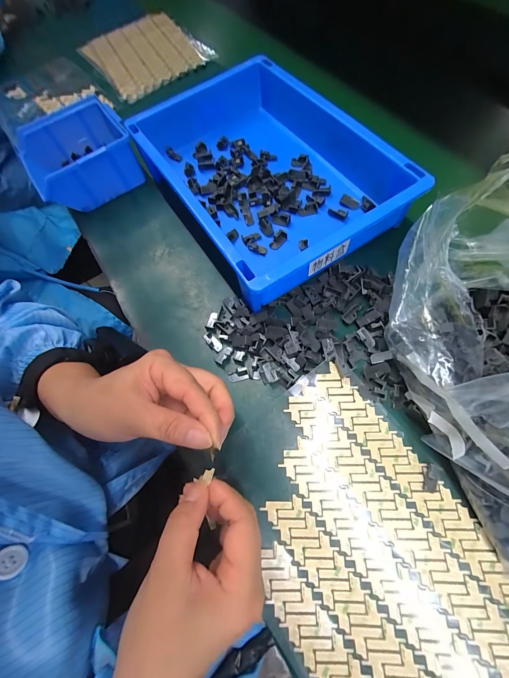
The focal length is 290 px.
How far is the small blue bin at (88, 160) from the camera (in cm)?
38.7
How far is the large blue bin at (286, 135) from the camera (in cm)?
34.2
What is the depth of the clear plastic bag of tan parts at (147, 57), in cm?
52.7
